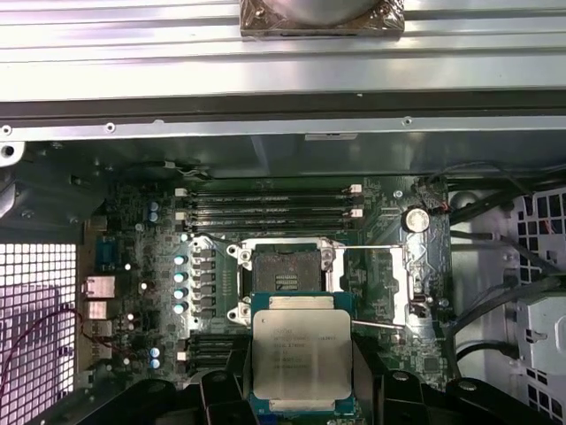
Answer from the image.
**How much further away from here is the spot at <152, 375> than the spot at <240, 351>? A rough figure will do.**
6 inches

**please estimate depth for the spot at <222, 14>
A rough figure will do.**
14 inches

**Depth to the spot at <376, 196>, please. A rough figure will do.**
12 inches

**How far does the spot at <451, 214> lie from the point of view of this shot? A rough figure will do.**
12 inches

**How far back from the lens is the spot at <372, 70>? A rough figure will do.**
13 inches

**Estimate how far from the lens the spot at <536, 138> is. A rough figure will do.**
8 inches

